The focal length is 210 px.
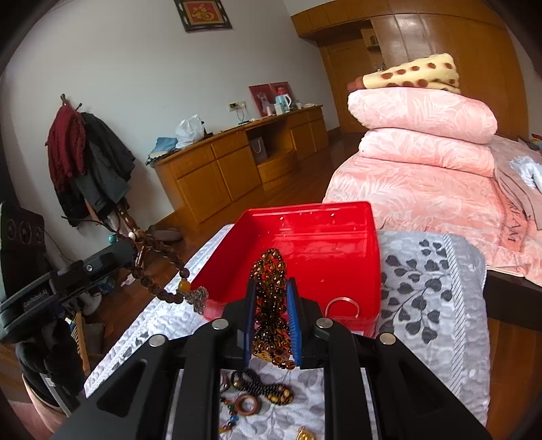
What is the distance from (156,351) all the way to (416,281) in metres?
0.315

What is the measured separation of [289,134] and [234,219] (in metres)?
1.216

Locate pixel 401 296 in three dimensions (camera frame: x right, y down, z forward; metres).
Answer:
(0.179, 0.090, 0.235)

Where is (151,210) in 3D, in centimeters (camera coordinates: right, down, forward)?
(-112.3, -19.3, 172.1)

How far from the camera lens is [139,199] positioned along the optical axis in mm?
1611

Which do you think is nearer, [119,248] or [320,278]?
[119,248]

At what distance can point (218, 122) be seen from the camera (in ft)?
6.520

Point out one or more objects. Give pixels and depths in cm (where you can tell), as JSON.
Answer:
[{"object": "thin metal bangle", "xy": [342, 306]}, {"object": "brown ring", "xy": [249, 403]}, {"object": "grey quilted bedspread", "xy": [434, 305], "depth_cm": 20.1}, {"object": "red box", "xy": [325, 244], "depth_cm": 37.3}, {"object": "dark bead bracelet", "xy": [261, 388]}, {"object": "amber bead necklace", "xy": [269, 278]}]

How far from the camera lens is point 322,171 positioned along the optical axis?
6.716ft

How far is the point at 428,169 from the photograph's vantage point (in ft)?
1.975

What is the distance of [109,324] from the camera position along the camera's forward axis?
103.7 cm

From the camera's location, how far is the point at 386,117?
2.076ft

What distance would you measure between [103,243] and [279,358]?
6.576 ft

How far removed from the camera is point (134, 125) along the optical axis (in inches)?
54.90

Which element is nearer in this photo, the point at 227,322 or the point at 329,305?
the point at 227,322

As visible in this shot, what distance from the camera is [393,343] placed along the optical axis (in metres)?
0.061

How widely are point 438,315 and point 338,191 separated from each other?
2.041 feet

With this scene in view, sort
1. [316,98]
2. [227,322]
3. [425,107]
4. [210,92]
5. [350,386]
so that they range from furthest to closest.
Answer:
[316,98] > [210,92] > [425,107] > [227,322] > [350,386]
